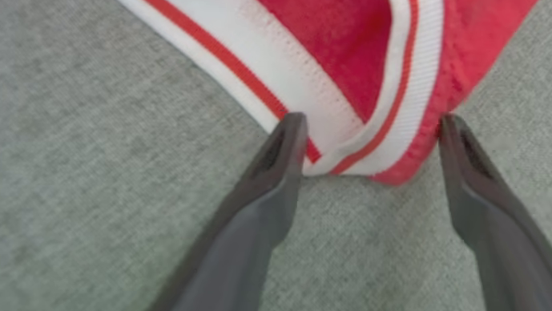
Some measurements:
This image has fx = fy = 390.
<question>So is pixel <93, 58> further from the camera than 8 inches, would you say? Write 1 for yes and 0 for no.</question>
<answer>0</answer>
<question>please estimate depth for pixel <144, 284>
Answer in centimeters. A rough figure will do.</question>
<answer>9 centimeters.</answer>
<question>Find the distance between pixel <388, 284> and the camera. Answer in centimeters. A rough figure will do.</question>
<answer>10 centimeters.</answer>
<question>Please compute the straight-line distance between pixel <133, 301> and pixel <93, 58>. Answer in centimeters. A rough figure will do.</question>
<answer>6 centimeters.</answer>
